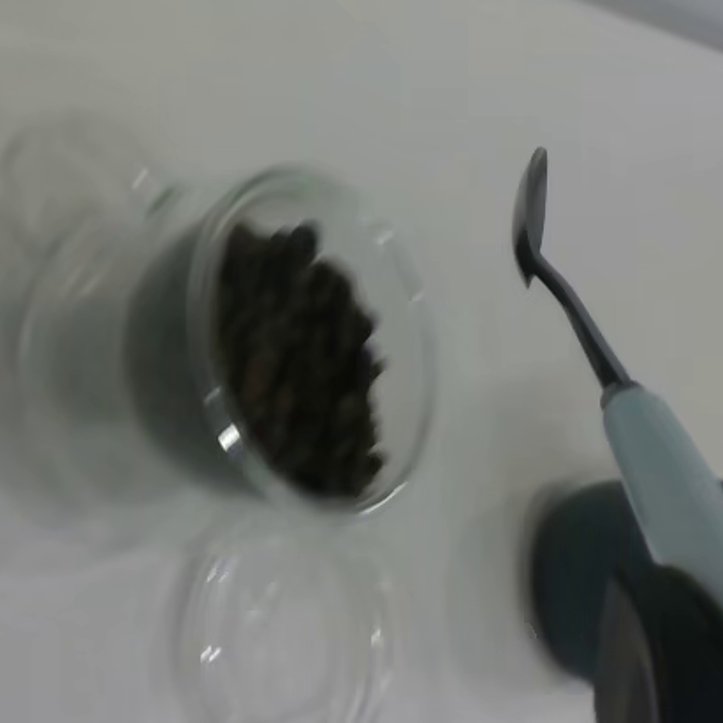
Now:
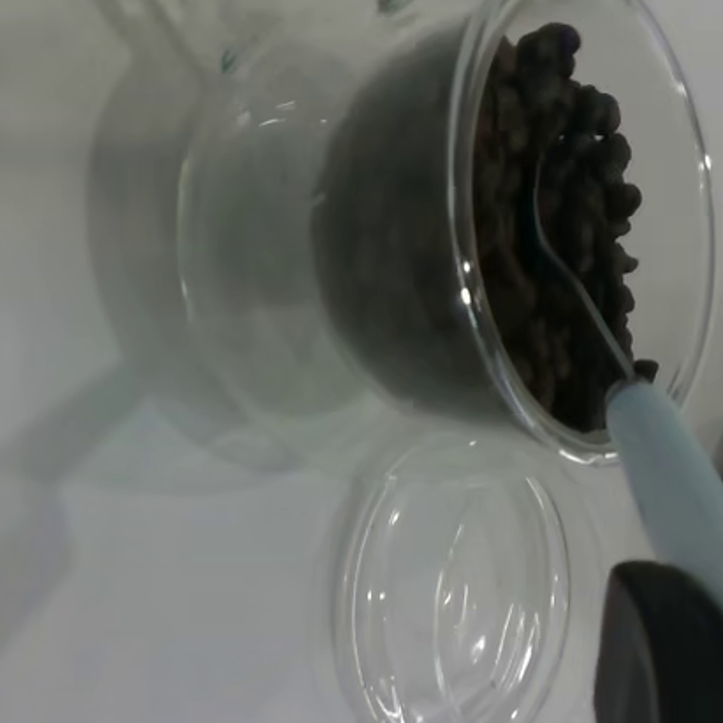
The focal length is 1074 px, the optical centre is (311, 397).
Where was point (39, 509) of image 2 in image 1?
out of view
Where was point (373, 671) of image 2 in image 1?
[216, 708]
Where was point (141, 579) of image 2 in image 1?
[9, 640]
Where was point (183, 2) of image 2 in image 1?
[20, 200]
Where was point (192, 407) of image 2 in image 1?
[44, 503]
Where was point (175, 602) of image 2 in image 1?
[38, 657]
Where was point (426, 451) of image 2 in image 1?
[251, 527]
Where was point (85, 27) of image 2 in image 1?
out of view
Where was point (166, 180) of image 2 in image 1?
[13, 331]
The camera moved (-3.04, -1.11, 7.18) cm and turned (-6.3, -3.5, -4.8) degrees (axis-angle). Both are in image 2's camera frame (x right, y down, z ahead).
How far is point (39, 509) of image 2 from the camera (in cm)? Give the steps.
Same point in image 1: out of view, so can't triangulate
Depth by eye ≈ 20.3 cm
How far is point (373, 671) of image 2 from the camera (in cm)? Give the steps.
Same point in image 1: (216, 708)
Lens distortion: small
With the camera's turn undone = (216, 708) rotated by (6.3, 3.5, 4.8) degrees = (263, 577)
Parallax in x = 263 - 373 = -110 px
Pixels from centre = 263 - 311 = -48 px
Depth = (focal length · move right - pixels from centre · move ahead) / parallax = (1074 · (-3.04) - (-48) · 7.18) / (-110) = (-3264.96 - (-344.64)) / (-110) = -2920.32 / (-110) = 26.5 cm
